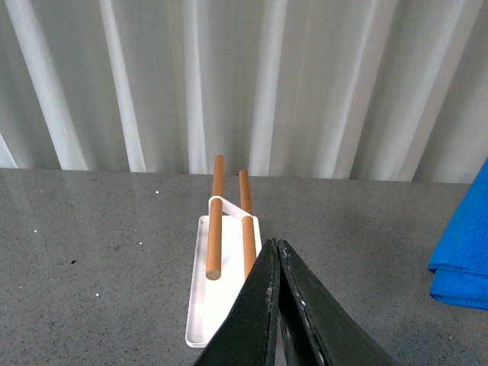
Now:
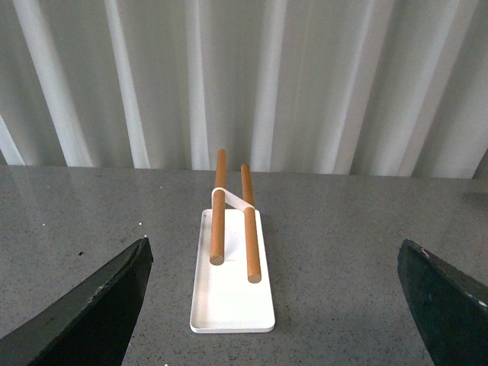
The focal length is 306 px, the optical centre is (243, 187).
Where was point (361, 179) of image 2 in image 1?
[361, 184]
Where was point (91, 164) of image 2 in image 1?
[86, 167]
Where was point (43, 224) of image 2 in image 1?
[34, 230]
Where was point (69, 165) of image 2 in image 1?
[63, 168]
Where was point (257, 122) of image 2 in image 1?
[255, 125]
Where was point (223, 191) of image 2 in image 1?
[220, 200]
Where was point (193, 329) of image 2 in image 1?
[188, 344]
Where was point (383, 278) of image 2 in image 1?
[385, 289]
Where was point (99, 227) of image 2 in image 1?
[93, 234]
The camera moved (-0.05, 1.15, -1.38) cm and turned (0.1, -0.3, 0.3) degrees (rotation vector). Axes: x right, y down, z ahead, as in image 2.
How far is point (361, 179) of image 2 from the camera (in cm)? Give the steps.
Match in image 1: (361, 184)
Lens distortion: small
Corrected for the turn = (361, 184) rotated by (-0.1, 0.3, -0.3) degrees = (363, 184)
Parallax in y = 184 - 179 = 5 px, too small to triangulate
Depth by eye ≈ 73.4 cm
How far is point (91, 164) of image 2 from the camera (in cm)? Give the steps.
Match in image 1: (86, 167)
Lens distortion: small
Corrected for the turn = (86, 167) rotated by (-0.1, 0.3, -0.3) degrees = (88, 168)
Parallax in y = 168 - 164 = 4 px, too small to triangulate
Depth by eye ≈ 73.0 cm
